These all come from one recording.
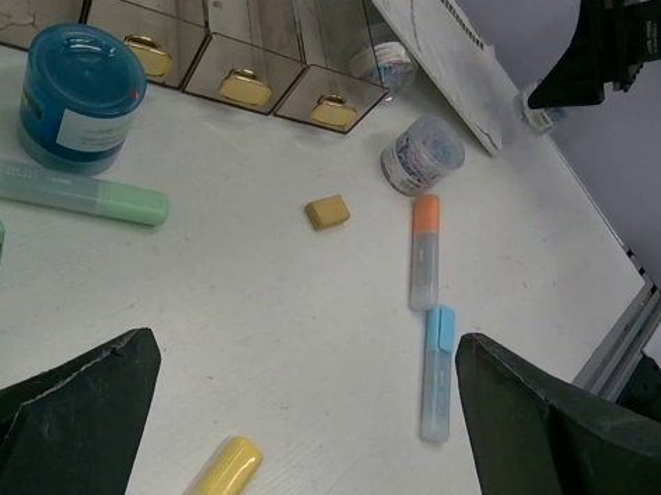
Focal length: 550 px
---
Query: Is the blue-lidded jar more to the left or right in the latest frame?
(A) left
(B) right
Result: (A)
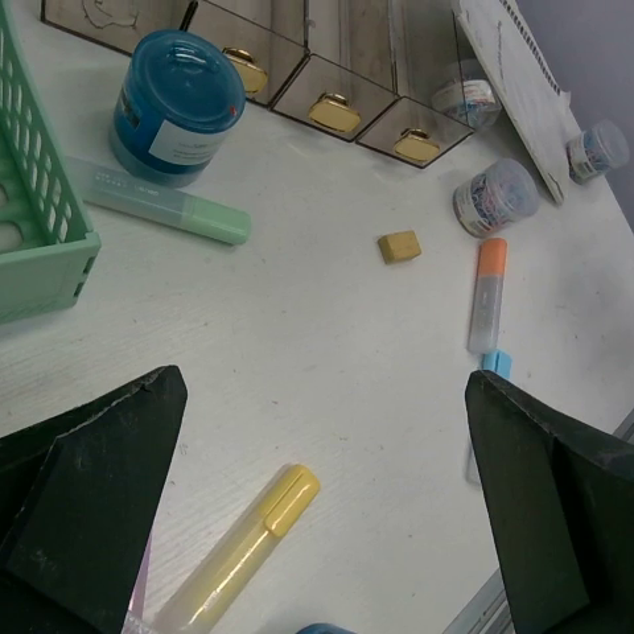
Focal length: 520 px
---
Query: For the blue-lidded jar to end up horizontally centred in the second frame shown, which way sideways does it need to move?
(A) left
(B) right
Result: (B)
